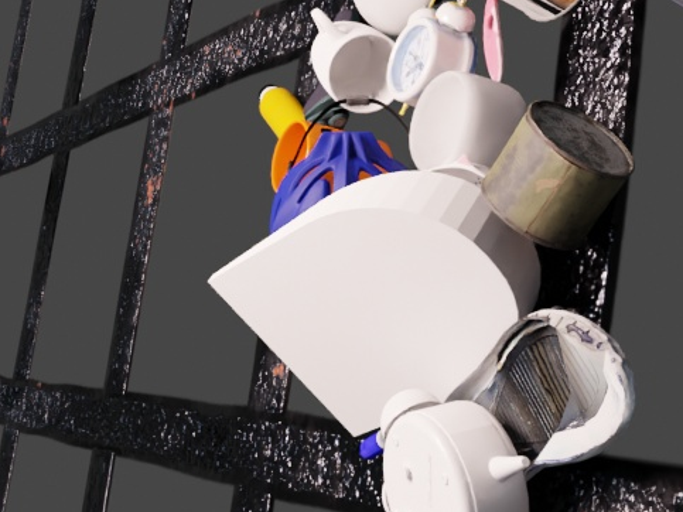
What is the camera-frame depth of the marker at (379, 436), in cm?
113.7
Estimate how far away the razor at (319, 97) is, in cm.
138.7
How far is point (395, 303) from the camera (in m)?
1.028
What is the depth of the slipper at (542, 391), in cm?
94.5
